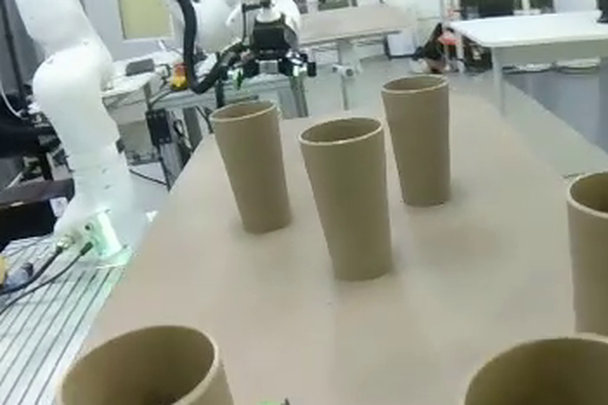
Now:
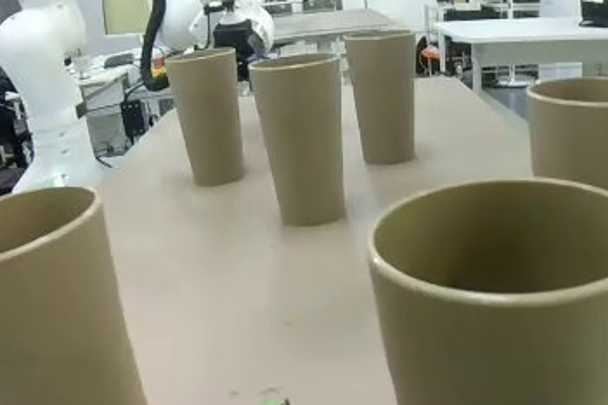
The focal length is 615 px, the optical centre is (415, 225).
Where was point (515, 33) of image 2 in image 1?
[533, 34]
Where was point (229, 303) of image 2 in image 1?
[303, 374]
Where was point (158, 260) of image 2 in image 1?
[226, 324]
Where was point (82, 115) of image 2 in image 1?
[121, 149]
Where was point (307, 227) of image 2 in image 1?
[359, 282]
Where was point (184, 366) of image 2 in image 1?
out of view
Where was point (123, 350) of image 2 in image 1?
out of view
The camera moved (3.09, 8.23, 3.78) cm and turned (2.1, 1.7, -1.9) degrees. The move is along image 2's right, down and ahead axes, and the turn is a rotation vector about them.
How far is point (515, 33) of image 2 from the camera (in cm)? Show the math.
Match in image 1: (533, 34)
Lens distortion: too large to triangulate
Estimated depth: about 204.1 cm
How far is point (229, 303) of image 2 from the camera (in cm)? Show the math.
Match in image 1: (303, 374)
Lens distortion: too large to triangulate
Estimated depth: about 47.1 cm
